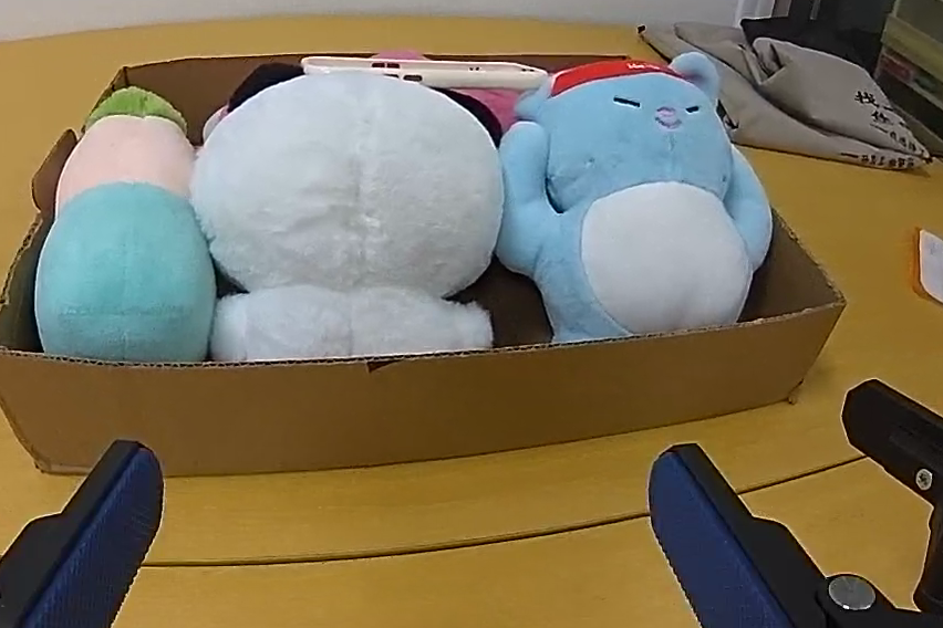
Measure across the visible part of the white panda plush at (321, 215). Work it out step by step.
Real size ≈ 15.0 cm
Edges: (199, 221), (501, 207)
Apparent size = sqrt((501 - 199)^2 + (221 - 207)^2) = 302 px
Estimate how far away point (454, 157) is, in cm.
31.7
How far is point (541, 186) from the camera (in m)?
0.368
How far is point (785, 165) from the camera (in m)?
0.643
